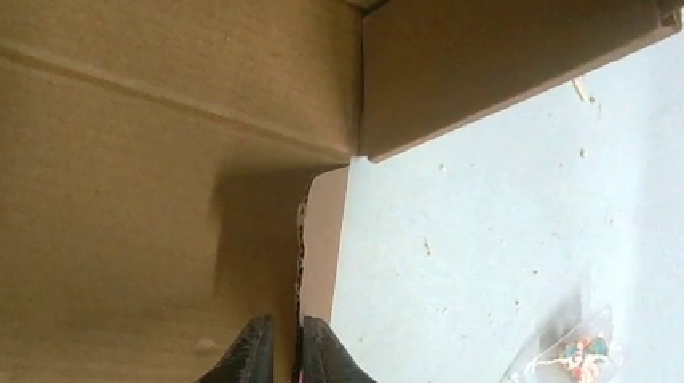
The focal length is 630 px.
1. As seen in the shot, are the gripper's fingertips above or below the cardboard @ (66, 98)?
Below.
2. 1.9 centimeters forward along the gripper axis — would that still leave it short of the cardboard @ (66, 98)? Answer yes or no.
Yes.
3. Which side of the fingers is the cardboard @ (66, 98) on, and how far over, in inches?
Left by 2.2 inches.
